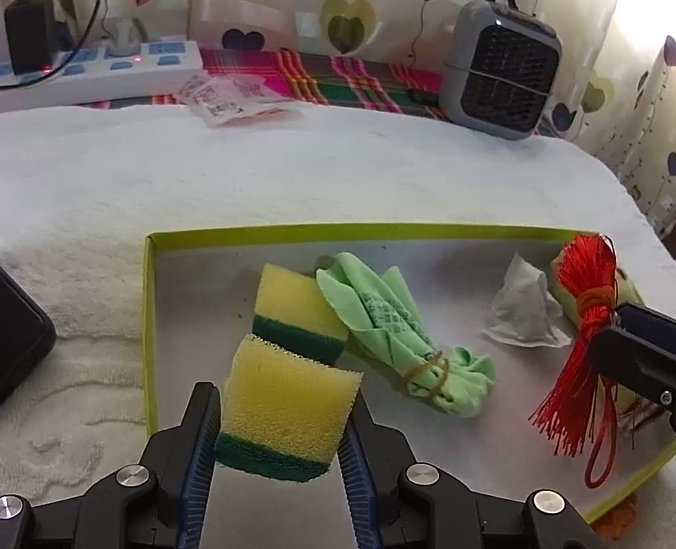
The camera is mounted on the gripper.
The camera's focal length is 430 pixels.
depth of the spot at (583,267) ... 0.16 meters
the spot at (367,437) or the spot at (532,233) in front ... the spot at (367,437)
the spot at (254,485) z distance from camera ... 0.13 meters
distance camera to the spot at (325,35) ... 0.43 meters
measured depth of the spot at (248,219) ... 0.22 meters
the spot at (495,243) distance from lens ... 0.22 meters
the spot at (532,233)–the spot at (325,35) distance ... 0.33 meters
